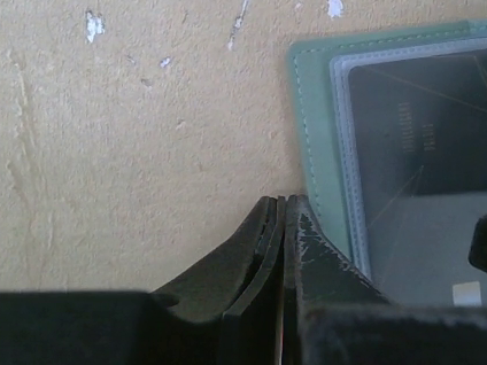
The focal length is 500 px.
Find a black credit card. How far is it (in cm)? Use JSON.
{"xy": [445, 108], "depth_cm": 14.7}
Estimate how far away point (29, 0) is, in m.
0.14
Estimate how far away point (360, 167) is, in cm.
14.7
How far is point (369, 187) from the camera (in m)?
0.15
